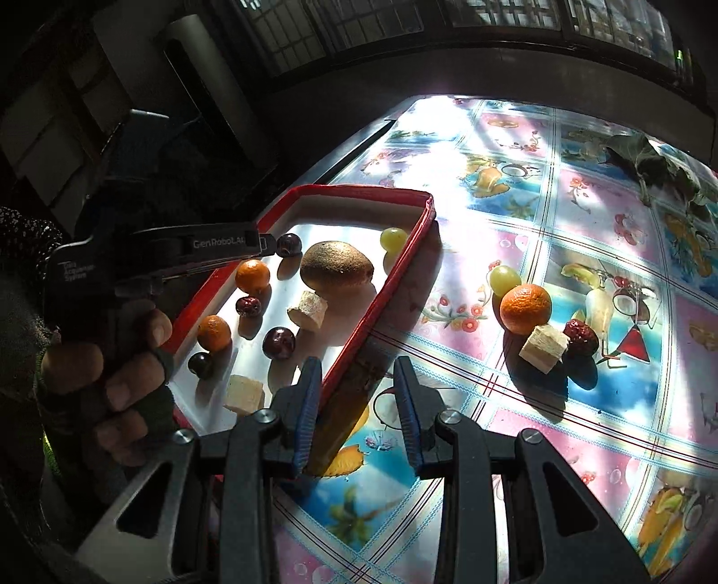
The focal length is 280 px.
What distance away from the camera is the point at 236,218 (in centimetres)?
122.9

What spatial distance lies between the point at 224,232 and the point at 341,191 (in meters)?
0.207

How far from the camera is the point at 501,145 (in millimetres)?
312

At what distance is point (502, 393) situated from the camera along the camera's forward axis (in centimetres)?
15.0

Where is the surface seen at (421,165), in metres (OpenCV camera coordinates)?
(0.089, -0.178, 0.338)

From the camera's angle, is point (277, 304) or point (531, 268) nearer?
point (531, 268)

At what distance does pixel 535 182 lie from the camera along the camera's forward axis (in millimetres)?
248

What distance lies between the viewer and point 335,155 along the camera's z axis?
0.441m

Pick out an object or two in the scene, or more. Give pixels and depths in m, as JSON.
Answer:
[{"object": "red-rimmed white tray", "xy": [395, 274], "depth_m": 0.201}, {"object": "date", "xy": [581, 337], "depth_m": 0.130}, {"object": "fruit-print tablecloth", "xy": [584, 202], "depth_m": 0.206}, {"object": "grape", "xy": [504, 277], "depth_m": 0.179}, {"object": "kiwi", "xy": [337, 270], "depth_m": 0.214}, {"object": "cube", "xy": [544, 347], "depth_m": 0.132}]

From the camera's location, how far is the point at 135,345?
112 millimetres

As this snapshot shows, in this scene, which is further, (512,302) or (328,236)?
(328,236)

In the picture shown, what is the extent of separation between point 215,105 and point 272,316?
1.732 meters

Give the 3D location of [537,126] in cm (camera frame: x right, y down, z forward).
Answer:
(29.2, -27.1, 30.8)

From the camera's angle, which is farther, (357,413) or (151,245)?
(357,413)

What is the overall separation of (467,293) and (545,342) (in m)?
0.080

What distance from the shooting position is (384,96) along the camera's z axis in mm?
1154

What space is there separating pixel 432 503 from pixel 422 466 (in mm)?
97

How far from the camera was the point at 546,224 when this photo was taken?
0.689ft
